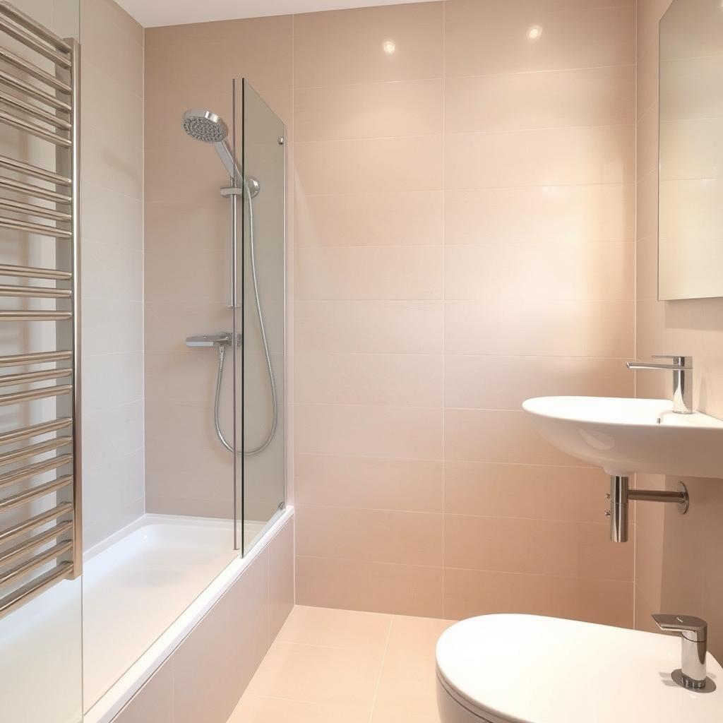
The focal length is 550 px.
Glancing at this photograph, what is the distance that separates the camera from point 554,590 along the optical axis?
2047 mm

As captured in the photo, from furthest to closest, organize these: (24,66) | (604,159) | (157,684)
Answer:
(604,159), (157,684), (24,66)

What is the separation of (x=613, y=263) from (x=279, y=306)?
1239 millimetres

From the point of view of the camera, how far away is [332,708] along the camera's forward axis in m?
1.65

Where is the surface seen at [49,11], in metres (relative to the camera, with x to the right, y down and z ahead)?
(-0.54, -0.61, 0.95)

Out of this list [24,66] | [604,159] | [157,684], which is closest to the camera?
[24,66]

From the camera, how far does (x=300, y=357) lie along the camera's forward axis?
219 centimetres

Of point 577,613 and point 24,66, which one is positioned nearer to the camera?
point 24,66

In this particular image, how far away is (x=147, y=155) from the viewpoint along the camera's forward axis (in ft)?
6.89

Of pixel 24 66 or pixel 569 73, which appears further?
pixel 569 73

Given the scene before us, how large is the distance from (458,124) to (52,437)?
5.59 feet

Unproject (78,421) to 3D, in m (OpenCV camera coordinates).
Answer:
(-0.55, 0.12, 1.05)

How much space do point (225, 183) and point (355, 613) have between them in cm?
172

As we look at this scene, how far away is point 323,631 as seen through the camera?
206cm

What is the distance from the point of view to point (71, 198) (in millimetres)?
1028

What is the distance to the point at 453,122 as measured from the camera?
6.70 feet

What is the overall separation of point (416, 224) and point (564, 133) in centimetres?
61

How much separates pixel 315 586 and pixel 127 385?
1.10 m

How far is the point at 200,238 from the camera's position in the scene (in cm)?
207

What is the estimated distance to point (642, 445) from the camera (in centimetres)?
114

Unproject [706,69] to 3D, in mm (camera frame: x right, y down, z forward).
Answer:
(859, -727, 1359)

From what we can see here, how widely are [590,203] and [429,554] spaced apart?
1.45 metres

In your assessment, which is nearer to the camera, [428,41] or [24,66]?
[24,66]
